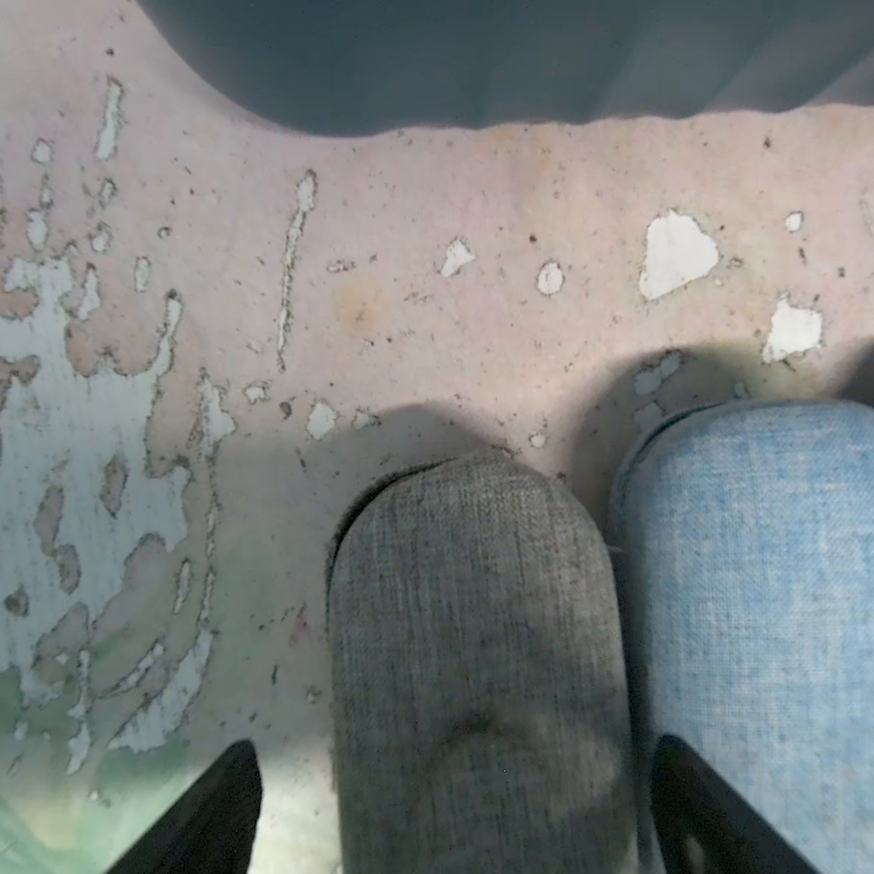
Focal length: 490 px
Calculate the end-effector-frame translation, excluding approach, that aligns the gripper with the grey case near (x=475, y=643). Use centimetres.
right by 0.3, then up by 1.9
